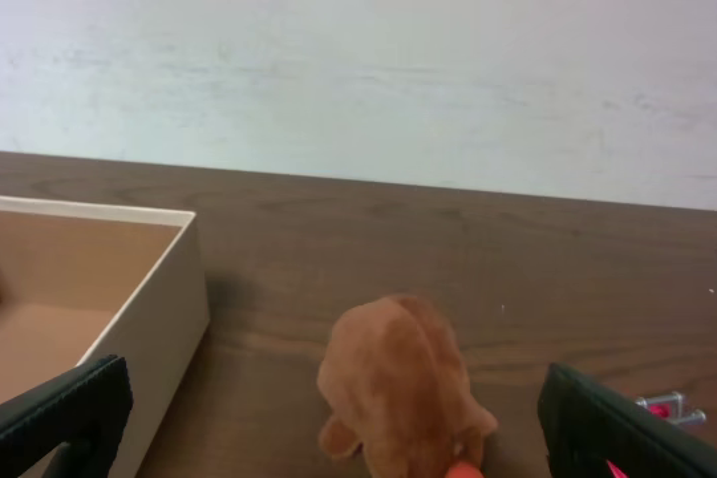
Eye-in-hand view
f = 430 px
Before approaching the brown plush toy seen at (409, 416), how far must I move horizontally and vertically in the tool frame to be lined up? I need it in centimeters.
right by 4.0 cm; down by 9.9 cm

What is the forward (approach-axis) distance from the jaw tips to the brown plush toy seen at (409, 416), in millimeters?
86 mm

